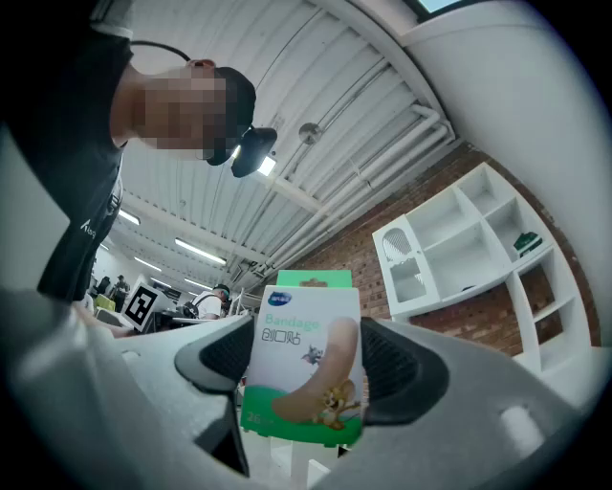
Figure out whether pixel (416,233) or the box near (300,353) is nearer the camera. the box near (300,353)
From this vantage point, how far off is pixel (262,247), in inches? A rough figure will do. 127 in
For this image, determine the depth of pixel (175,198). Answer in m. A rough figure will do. 2.15 m
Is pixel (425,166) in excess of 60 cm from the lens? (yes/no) yes
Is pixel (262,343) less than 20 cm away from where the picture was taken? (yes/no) yes
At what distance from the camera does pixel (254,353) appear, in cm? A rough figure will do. 8 cm
